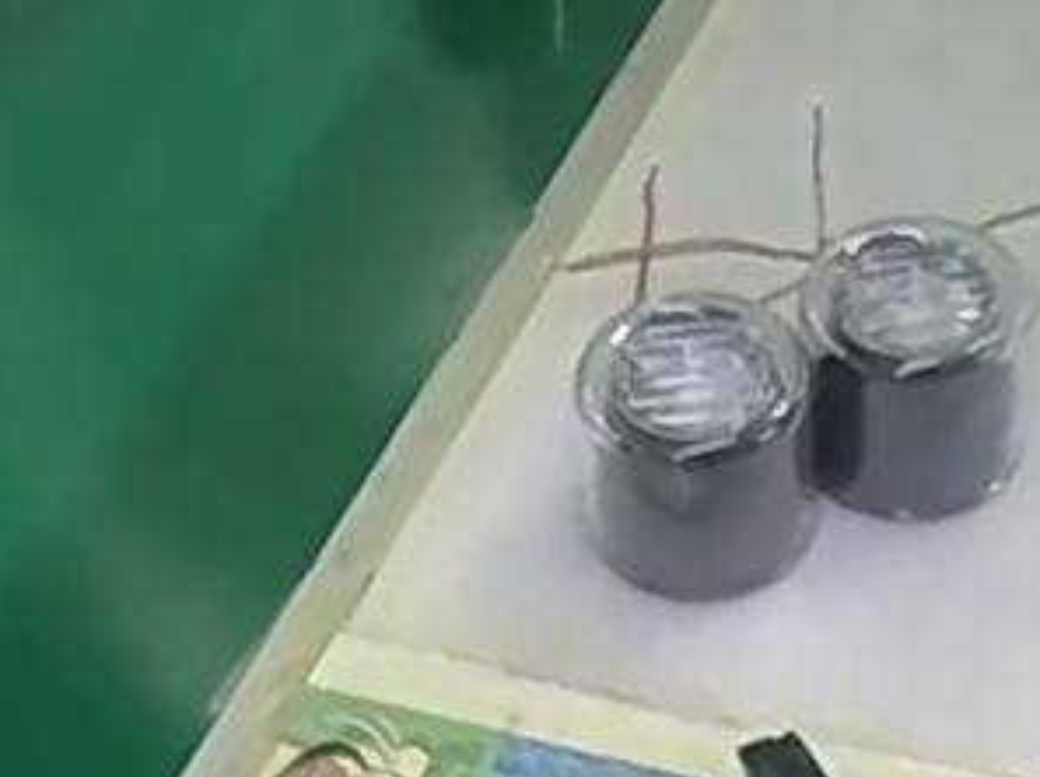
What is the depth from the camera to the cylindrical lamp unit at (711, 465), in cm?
48.6
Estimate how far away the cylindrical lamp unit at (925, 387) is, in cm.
50.5
